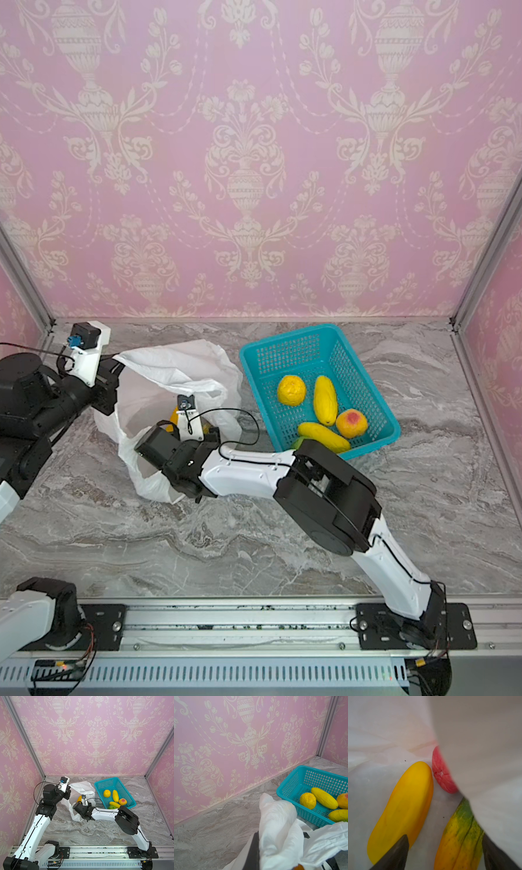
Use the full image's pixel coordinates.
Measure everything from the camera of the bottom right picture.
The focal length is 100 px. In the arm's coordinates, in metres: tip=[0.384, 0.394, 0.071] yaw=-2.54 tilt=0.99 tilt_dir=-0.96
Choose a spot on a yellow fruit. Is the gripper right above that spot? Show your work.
Yellow fruit: pixel (406, 806)
Spot straight below the gripper: (444, 841)
Offset right in the picture ≈ -0.047 m
Offset up in the picture ≈ 0.034 m
Picture right, in the arm's axes = (cos(yaw), sin(yaw)) = (cos(-2.54), sin(-2.54)) = (-0.824, -0.566)
Picture up, in the arm's axes = (-sin(yaw), cos(yaw)) = (0.566, -0.824)
Move = offset right × picture right + offset up × picture up = -0.047 × (-0.824, -0.566) + 0.034 × (0.566, -0.824) = (0.058, -0.001) m
New position = tip + move = (0.384, 0.394) + (0.058, -0.001) = (0.442, 0.393) m
Length of the move = √(0.058² + (-0.001)²) = 0.058 m
Lined up (within 0.02 m)? 0.058 ≥ 0.02, so no
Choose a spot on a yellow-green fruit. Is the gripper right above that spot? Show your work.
Yellow-green fruit: pixel (461, 842)
Spot straight below the gripper: (444, 841)
Offset right in the picture ≈ 0.020 m
Offset up in the picture ≈ -0.001 m
Picture right, in the arm's axes = (cos(yaw), sin(yaw)) = (cos(-2.54), sin(-2.54)) = (-0.824, -0.566)
Picture up, in the arm's axes = (-sin(yaw), cos(yaw)) = (0.566, -0.824)
Move = offset right × picture right + offset up × picture up = 0.020 × (-0.824, -0.566) + (-0.001) × (0.566, -0.824) = (-0.017, -0.010) m
New position = tip + move = (0.384, 0.394) + (-0.017, -0.010) = (0.367, 0.384) m
Length of the move = √((-0.017)² + (-0.010)²) = 0.01972 m
Lined up (within 0.02 m)? 0.01972 < 0.02, so yes
